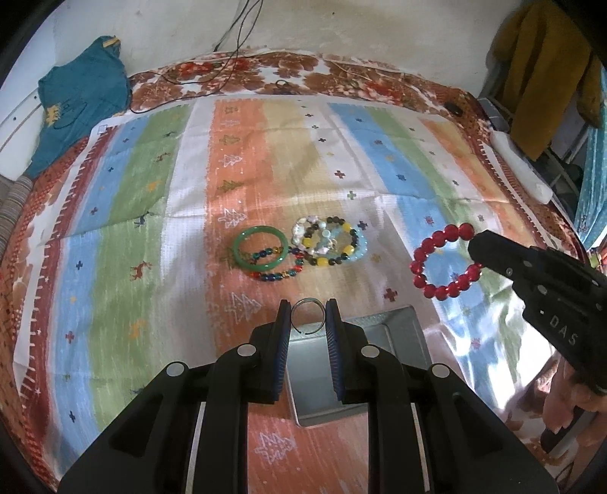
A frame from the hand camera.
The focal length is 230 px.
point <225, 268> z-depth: 28.1 cm
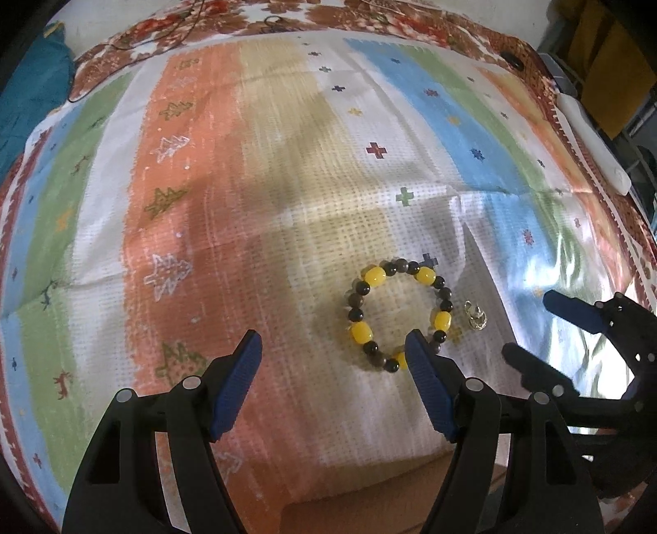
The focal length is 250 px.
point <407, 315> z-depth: 16.8 cm
